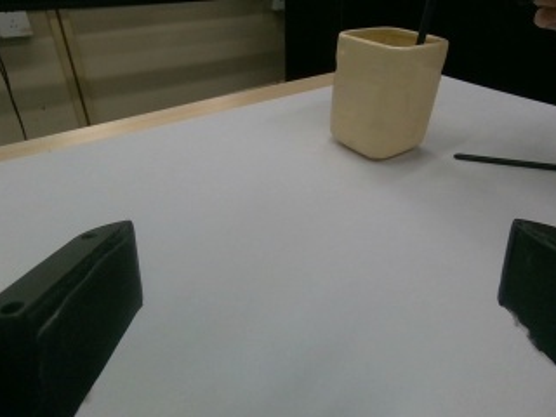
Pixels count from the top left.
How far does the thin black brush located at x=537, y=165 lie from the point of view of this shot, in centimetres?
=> About 37.5 cm.
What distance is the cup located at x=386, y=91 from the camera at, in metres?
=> About 0.336 m.
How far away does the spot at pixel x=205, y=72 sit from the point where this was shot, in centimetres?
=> About 163.6 cm.
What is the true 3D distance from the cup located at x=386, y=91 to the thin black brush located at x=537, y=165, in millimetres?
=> About 180 mm.
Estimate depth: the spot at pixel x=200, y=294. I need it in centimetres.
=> About 23.3 cm.
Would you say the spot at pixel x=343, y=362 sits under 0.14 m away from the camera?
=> No.
